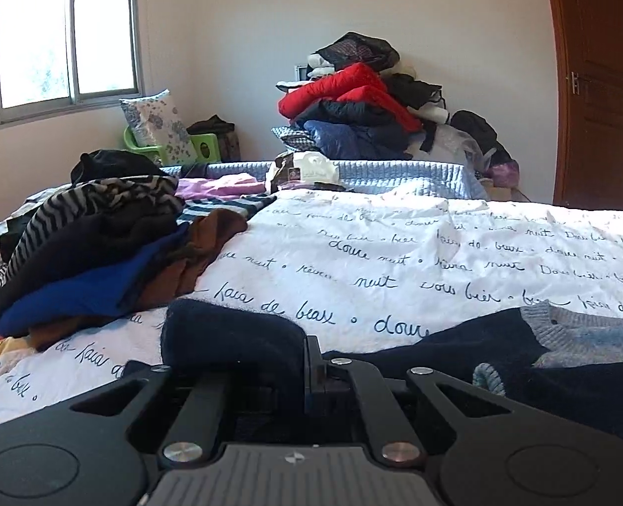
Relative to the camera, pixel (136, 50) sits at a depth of 79.9 inches.
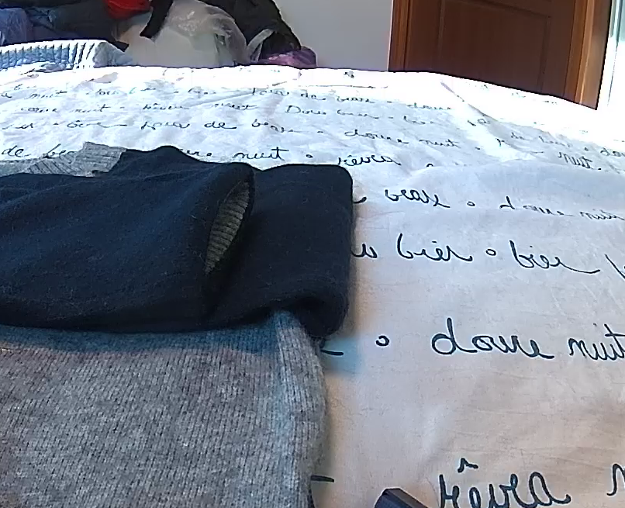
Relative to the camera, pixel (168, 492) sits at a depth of 5.1 inches.
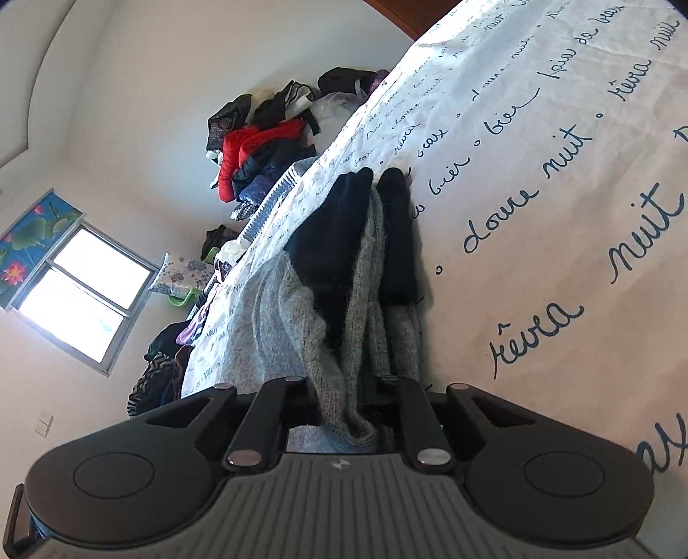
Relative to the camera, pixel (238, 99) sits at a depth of 71.4 inches.
